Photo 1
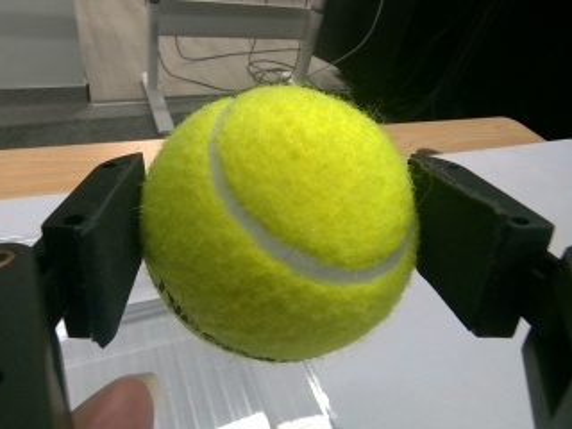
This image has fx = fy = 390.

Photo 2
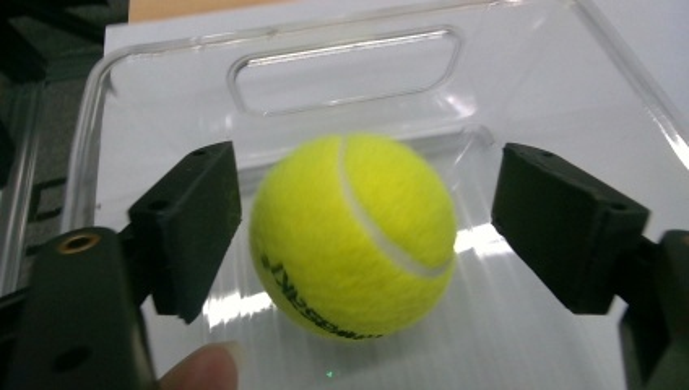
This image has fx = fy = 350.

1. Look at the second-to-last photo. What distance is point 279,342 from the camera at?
7.0 centimetres.
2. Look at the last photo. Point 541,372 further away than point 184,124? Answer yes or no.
No.
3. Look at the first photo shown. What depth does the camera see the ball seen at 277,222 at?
6.4 centimetres.
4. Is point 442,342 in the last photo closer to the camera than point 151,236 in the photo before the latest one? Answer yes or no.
No.
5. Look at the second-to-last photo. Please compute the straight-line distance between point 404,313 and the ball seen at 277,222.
26.4 centimetres.
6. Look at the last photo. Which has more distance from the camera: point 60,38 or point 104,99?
Point 60,38.
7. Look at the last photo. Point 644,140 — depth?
18.4 centimetres.
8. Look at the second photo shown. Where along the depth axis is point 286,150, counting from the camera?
18.2 centimetres.
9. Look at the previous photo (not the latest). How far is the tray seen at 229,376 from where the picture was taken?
23.3 centimetres.
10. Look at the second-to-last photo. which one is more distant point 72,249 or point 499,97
Point 499,97.
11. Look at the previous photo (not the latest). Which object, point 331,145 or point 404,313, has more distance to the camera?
Point 404,313.
